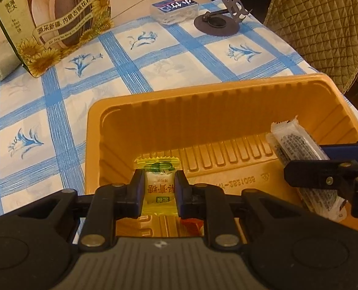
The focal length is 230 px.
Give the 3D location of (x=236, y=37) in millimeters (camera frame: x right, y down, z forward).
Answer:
(106, -190, 368)

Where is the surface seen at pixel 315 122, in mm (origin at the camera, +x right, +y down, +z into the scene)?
(169, -24, 246)

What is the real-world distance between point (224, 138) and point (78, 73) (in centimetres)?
23.9

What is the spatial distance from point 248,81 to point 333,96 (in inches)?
4.25

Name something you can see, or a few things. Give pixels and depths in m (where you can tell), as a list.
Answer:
- phone stand (223, 14)
- small blue-white box (176, 7): 0.369 m
- small yellow-green candy packet (159, 186): 0.148 m
- quilted chair (329, 2): 0.492 m
- orange plastic tray (216, 97): 0.214 m

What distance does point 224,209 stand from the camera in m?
0.08

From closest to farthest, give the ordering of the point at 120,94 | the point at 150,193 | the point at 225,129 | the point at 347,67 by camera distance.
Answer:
the point at 150,193, the point at 225,129, the point at 120,94, the point at 347,67

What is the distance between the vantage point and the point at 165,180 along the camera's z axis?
0.486 feet

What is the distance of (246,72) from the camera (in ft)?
1.04

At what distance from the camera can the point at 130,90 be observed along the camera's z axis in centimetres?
29.9

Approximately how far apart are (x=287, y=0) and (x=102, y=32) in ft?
2.09

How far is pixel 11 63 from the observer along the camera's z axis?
30.8 centimetres

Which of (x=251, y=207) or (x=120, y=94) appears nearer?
(x=251, y=207)

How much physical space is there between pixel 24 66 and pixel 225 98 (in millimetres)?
334

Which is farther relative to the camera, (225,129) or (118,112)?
(225,129)

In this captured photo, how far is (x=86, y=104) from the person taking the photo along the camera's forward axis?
28.6cm

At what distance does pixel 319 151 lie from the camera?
155 millimetres

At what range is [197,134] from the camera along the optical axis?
0.24m
